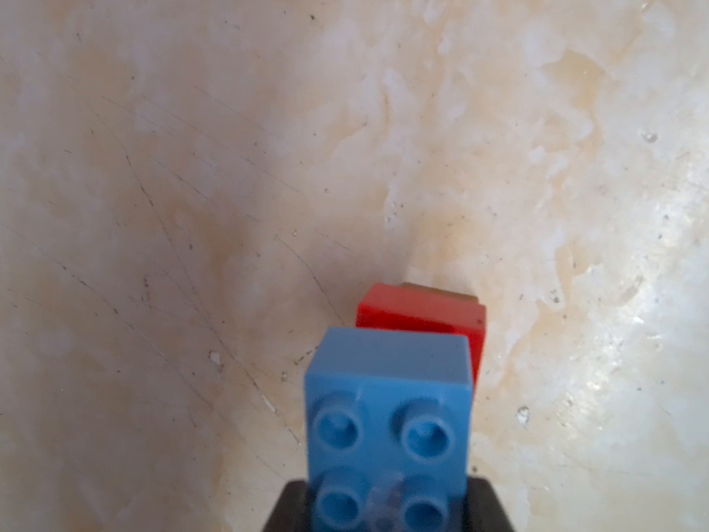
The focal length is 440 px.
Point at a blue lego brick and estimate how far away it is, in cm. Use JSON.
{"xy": [387, 385], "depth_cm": 8.0}
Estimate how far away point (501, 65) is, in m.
0.162
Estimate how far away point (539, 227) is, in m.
0.169
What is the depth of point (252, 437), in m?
0.216
